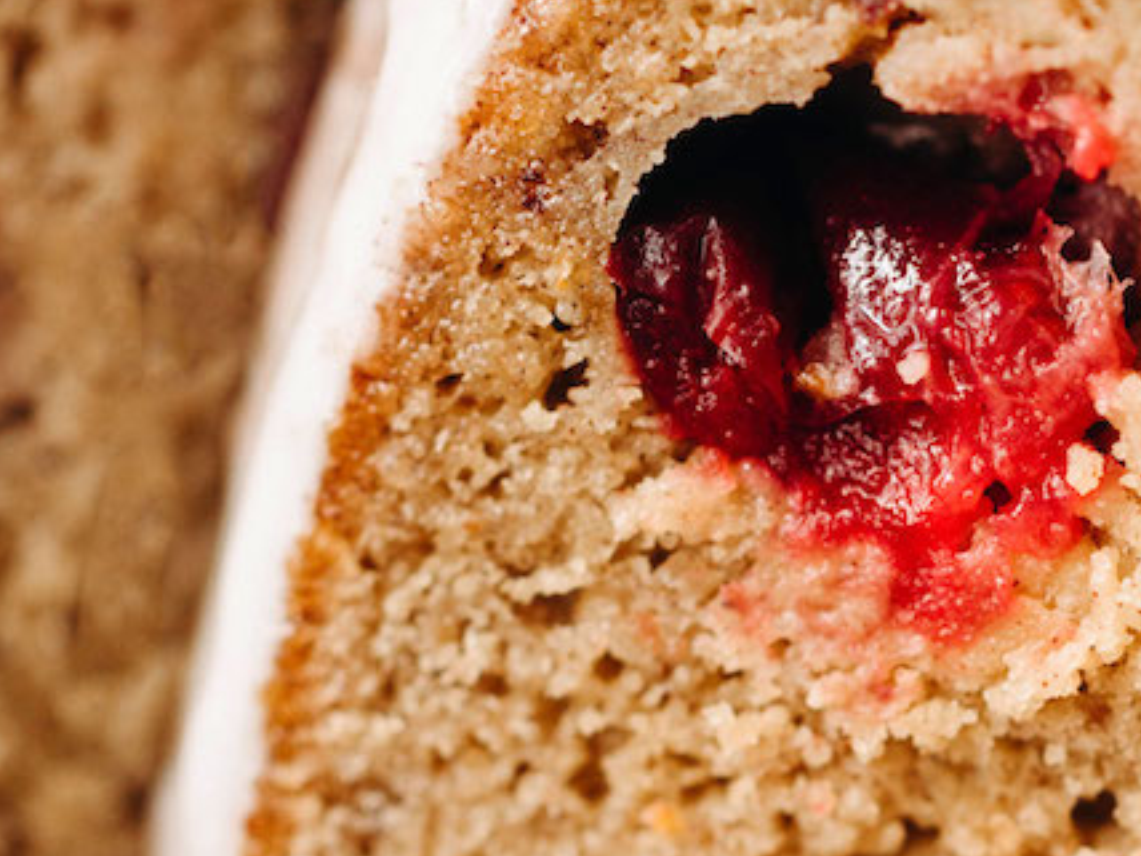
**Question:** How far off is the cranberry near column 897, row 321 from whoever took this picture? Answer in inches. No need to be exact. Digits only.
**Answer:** 8

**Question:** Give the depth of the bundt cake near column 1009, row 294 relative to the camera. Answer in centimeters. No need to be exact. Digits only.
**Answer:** 21

